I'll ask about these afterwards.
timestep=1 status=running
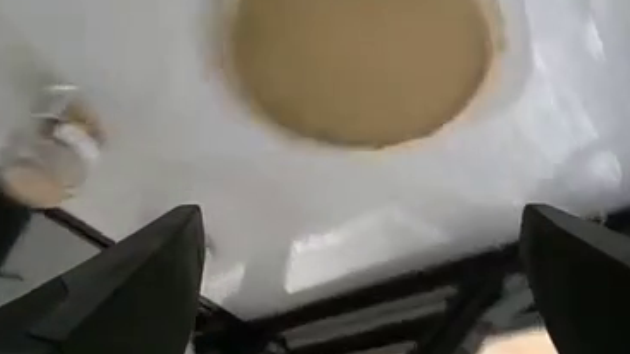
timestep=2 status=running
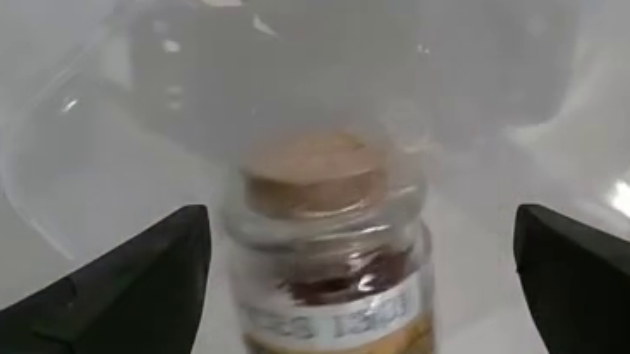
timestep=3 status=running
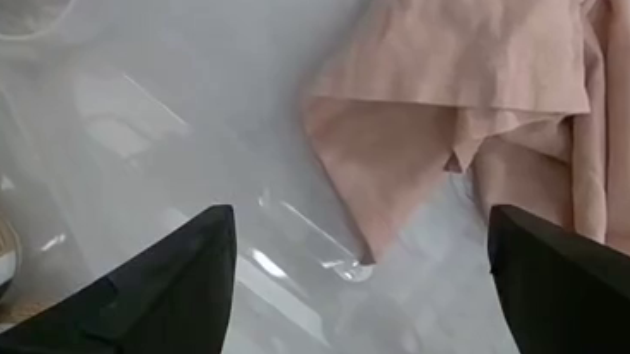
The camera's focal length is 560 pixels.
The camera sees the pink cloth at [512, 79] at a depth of 26.9 centimetres.
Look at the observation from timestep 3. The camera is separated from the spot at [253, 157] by 31.5 centimetres.
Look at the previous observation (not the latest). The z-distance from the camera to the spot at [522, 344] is 15.2 centimetres.
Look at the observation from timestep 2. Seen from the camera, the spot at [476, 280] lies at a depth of 14.3 centimetres.
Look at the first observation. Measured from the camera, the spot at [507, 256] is 35.0 centimetres away.
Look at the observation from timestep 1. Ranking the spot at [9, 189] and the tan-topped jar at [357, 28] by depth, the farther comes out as the spot at [9, 189].
